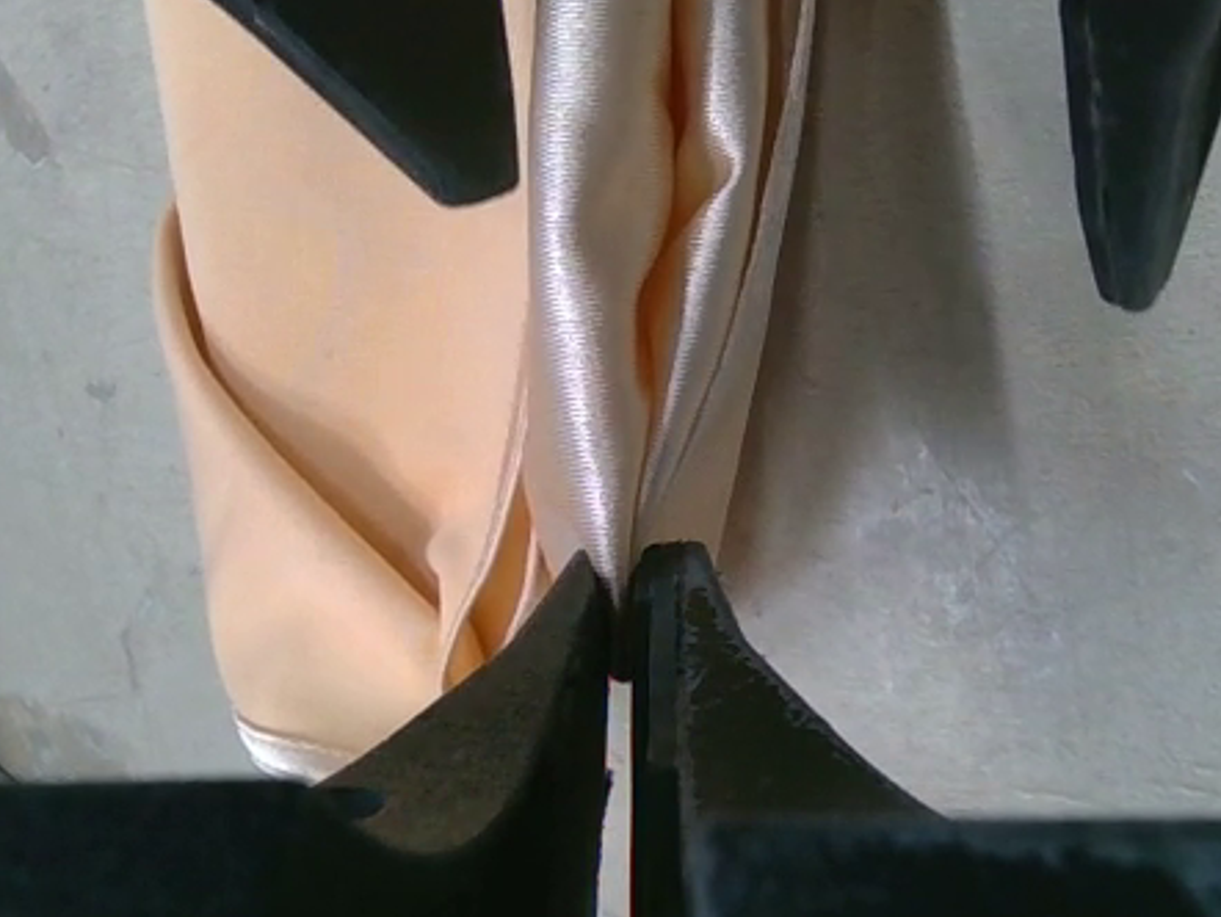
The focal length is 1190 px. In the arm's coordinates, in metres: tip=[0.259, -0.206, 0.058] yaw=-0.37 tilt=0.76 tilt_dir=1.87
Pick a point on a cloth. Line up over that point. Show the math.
Cloth: pixel (468, 374)
Spot straight below the gripper: (806, 469)
Gap right in the picture ≈ -0.058 m
Gap up in the picture ≈ 0.010 m
Picture right, in the arm's axes = (cos(yaw), sin(yaw)) = (cos(-0.37), sin(-0.37)) = (0.932, -0.362)
Picture up, in the arm's axes = (-sin(yaw), cos(yaw)) = (0.362, 0.932)
Move = gap right × picture right + gap up × picture up = -0.058 × (0.932, -0.362) + 0.010 × (0.362, 0.932) = (-0.050, 0.030) m
New position = tip + move = (0.259, -0.206) + (-0.050, 0.030) = (0.209, -0.176) m
Length of the move = √((-0.050)² + 0.030²) = 0.058 m
Lined up before the move (within 0.02 m)? 0.058 ≥ 0.02, so no
